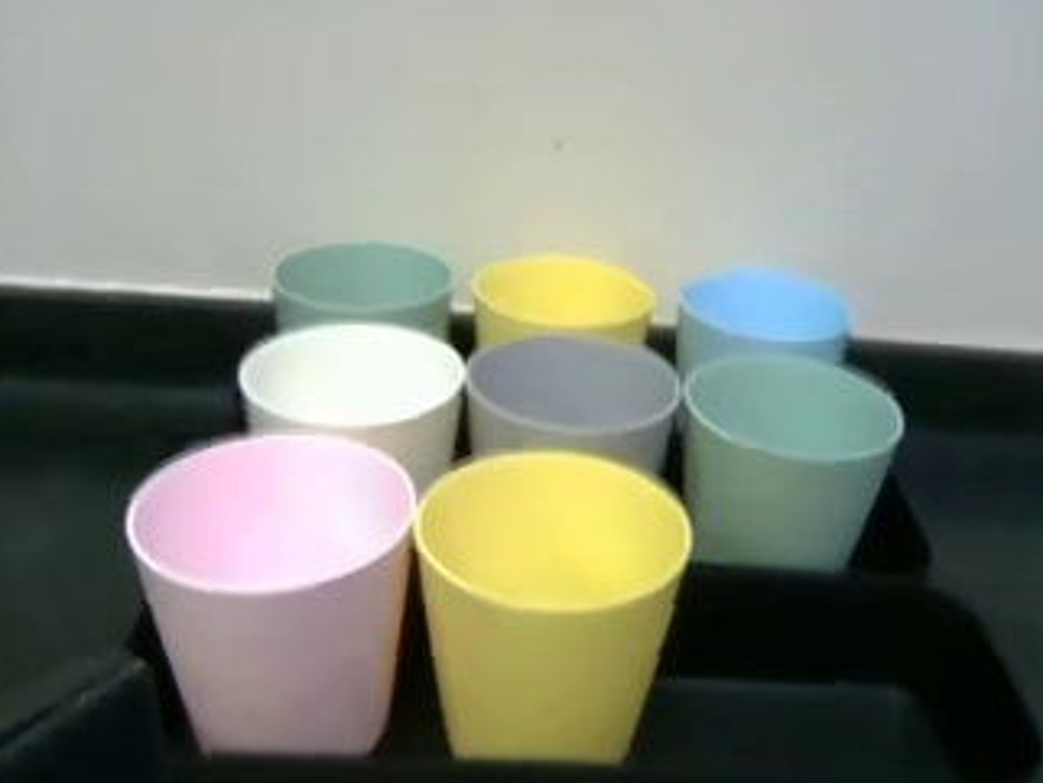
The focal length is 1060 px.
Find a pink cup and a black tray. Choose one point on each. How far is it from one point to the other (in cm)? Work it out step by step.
Pink cup: at (271, 518), depth ≈ 30.7 cm
Black tray: at (833, 739), depth ≈ 34.1 cm
Difference in the image plane ≈ 18.7 cm
Depth difference = 34.1 - 30.7 = 3.4 cm
Distance = √(difference in the image plane² + depth difference²) = √(18.7² + 3.4²) = 19.0 cm
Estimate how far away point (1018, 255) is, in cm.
50.3
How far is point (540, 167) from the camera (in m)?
0.47
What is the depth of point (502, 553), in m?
0.31
